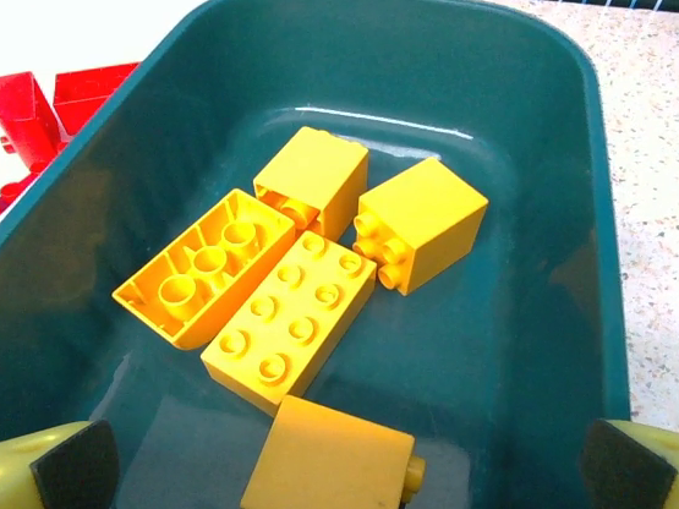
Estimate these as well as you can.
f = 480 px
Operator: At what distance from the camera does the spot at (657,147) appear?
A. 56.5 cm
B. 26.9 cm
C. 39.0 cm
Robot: B.
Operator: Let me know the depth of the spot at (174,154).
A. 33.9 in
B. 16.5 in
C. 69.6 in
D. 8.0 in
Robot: D.
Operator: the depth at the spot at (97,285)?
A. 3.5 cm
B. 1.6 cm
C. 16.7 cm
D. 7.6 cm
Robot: C.
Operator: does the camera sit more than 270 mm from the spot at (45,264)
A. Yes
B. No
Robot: B.
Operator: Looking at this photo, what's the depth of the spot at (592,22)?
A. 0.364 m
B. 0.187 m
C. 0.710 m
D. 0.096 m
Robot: A.
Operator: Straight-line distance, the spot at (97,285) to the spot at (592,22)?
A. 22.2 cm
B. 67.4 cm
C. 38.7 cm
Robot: C.
